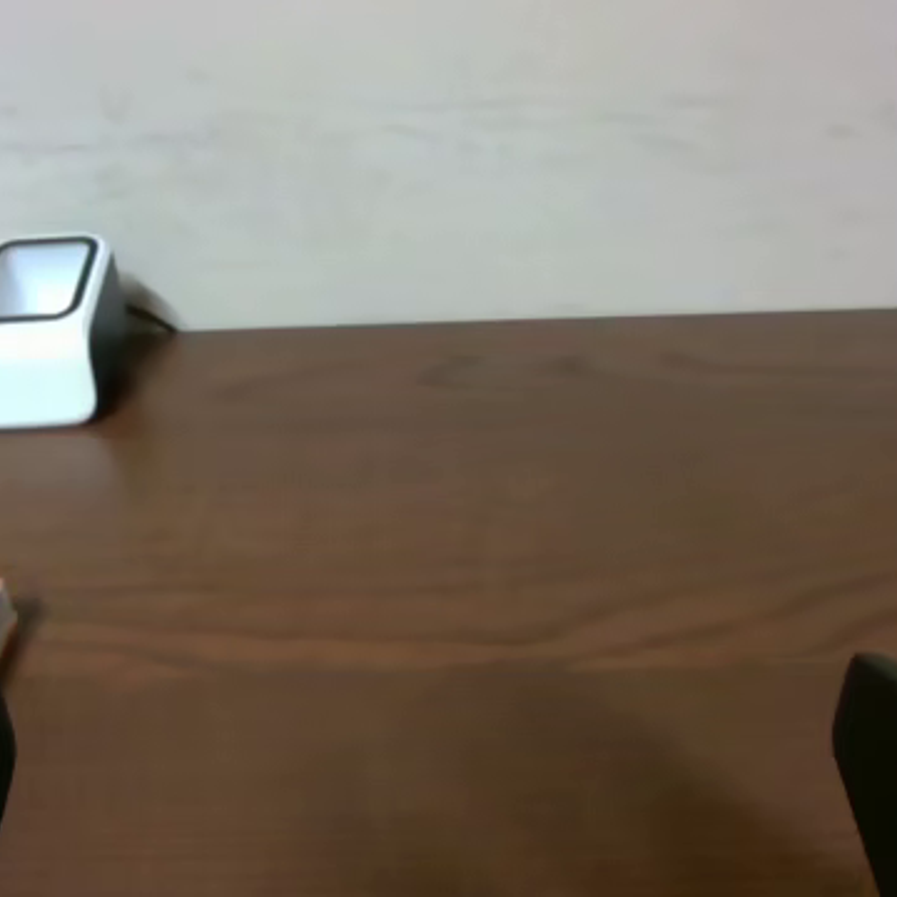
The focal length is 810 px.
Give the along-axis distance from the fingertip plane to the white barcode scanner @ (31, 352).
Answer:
377 mm
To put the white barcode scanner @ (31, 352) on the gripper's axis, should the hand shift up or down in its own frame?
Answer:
down
